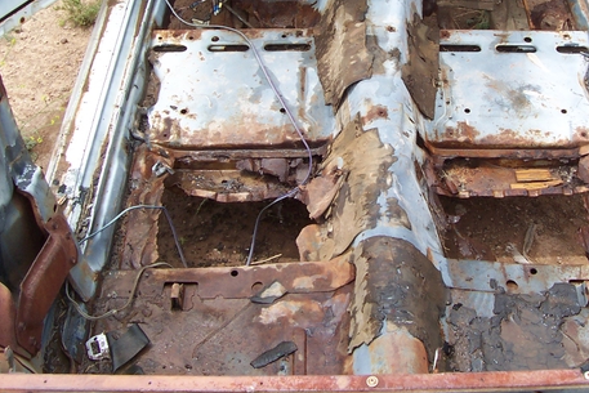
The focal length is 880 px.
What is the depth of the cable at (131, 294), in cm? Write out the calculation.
Opposite edges: (64, 295), (171, 267)
Actual size ≈ 22.1 cm
Size in pixels = √((171 − 64)² + (295 − 267)²) = 111 px
Distance = focal length × actual size ÷ size in pixels = 880 × 22.1 ÷ 111 = 175.2 cm
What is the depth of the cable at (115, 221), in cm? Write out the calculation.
Opposite edges: (79, 241), (188, 264)
Actual size ≈ 24.3 cm
Size in pixels = √((188 − 79)² + (264 − 241)²) = 111 px
Distance = focal length × actual size ÷ size in pixels = 880 × 24.3 ÷ 111 = 192.6 cm
